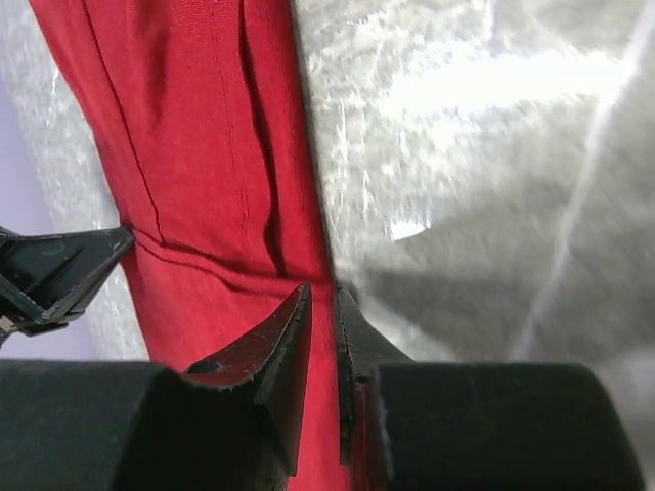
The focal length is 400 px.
Q1. How far is the surface at [35, 194] from the surface at [250, 267]?
A1. 0.621 metres

Q2. Which one's nearer, the surface at [228, 264] or the surface at [169, 311]?
A2. the surface at [228, 264]

Q3. At what distance from the camera does the surface at [35, 194] appear?
A3. 0.628 metres

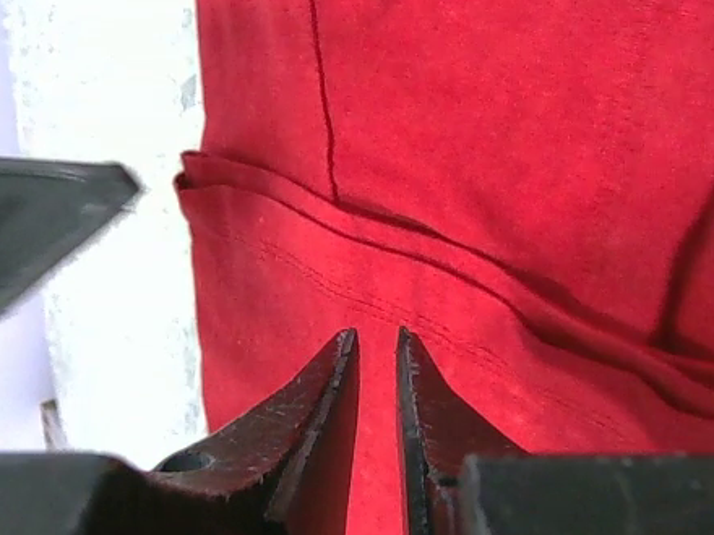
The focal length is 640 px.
Q4. How far is the surface at [77, 383] from the surface at [41, 404]?
A4. 0.180 metres

Q5. Which one's nearer, the surface at [515, 282] or the surface at [77, 383]?
A5. the surface at [515, 282]

Q6. At what distance from the camera does the surface at [41, 404] appear?
A6. 0.771 metres

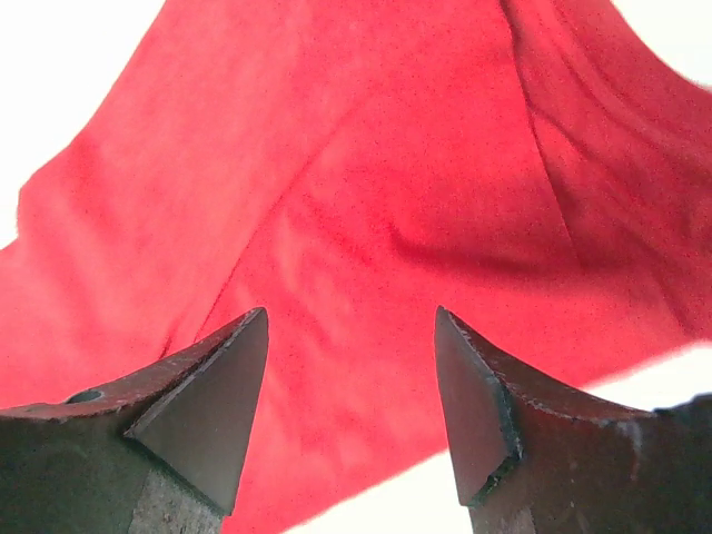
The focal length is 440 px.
Q7. How far is the surface at [475, 478] from the surface at [179, 240]?
A7. 0.184 metres

Q8. Which one's nearer, the surface at [179, 240] or the surface at [256, 367]?
A8. the surface at [256, 367]

Q9. At what distance from the camera does the surface at [259, 279] appear?
A9. 0.220 metres

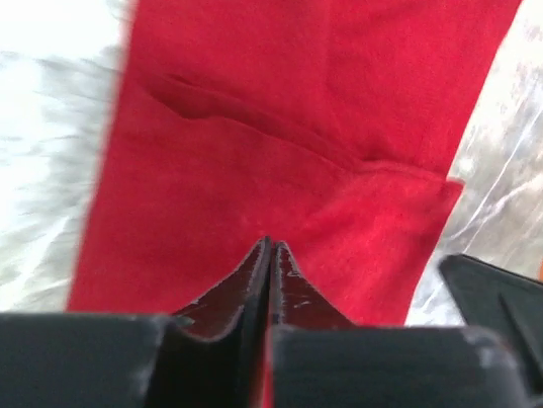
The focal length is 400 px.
Q10. How far is the surface at [261, 135] from the surface at [157, 232]?
A10. 0.075 metres

Q11. Which one's nearer, the surface at [75, 253] or the surface at [35, 83]?
A11. the surface at [35, 83]

Q12. At what distance from the camera does the surface at [261, 135] appear?
A12. 0.216 metres

